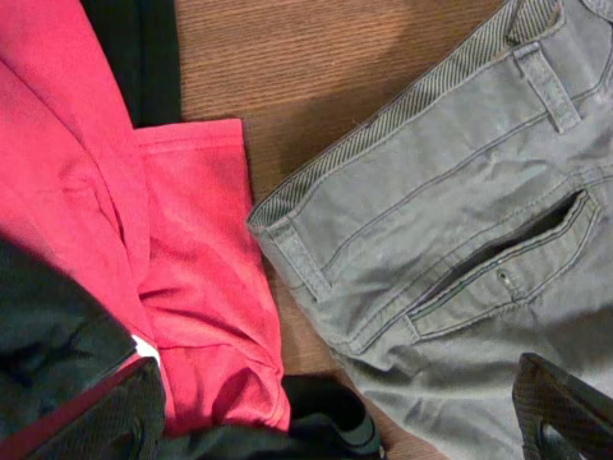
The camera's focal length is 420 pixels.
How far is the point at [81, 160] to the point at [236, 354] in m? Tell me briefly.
Between the point at [81, 160] and the point at [236, 354], the distance is 0.135 m.
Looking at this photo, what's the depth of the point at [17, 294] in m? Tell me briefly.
Along the camera's viewing axis, the point at [17, 294] is 0.214 m out.
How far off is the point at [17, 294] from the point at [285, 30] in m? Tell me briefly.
As the crow flies, the point at [285, 30] to the point at [17, 294] is 0.193 m.
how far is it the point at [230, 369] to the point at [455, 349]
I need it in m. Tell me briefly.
The straight-line distance between the point at [230, 369] and the point at [455, 349] is 0.133 m.
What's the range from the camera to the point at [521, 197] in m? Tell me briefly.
The camera is separated from the point at [521, 197] by 0.227 m.
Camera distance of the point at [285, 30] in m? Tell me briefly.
The z-distance from the camera to the point at [285, 30] is 0.231 m.
